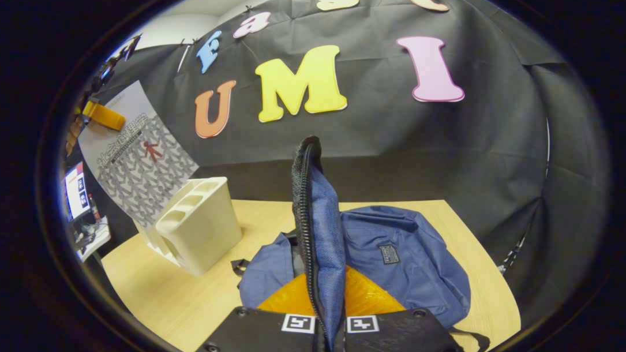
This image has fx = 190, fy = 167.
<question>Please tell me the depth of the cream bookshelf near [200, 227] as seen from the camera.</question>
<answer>About 35.6 cm.</answer>
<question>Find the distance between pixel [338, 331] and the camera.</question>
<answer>About 5.6 cm.</answer>
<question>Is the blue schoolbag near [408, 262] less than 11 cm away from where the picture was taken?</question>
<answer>Nope.</answer>
